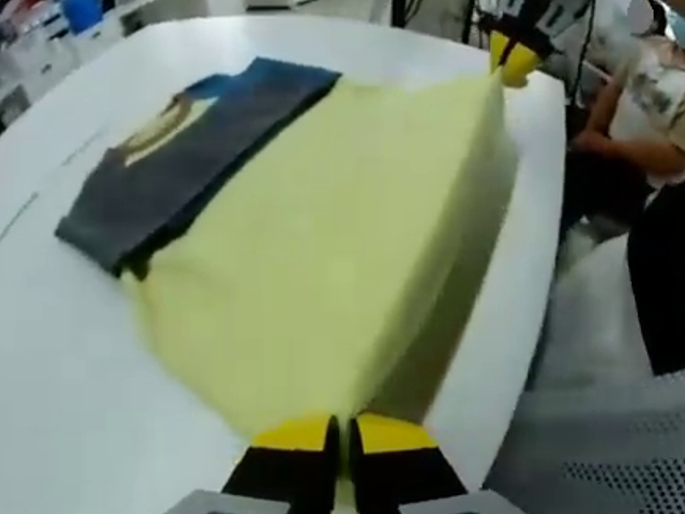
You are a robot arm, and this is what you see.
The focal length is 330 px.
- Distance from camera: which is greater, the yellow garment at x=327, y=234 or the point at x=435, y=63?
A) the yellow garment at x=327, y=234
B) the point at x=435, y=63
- B
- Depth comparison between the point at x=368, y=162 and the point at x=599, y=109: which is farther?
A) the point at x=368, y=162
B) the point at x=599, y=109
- B
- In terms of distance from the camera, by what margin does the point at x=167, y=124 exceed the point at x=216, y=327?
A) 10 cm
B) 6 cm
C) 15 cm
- C
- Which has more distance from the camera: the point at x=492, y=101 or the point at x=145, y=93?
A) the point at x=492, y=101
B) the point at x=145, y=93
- B
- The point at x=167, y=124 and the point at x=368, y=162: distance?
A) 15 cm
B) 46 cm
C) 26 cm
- C
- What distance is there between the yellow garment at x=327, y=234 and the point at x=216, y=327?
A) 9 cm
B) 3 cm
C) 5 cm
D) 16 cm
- A
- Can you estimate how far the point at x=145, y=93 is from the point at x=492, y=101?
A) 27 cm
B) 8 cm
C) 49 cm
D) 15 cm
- C
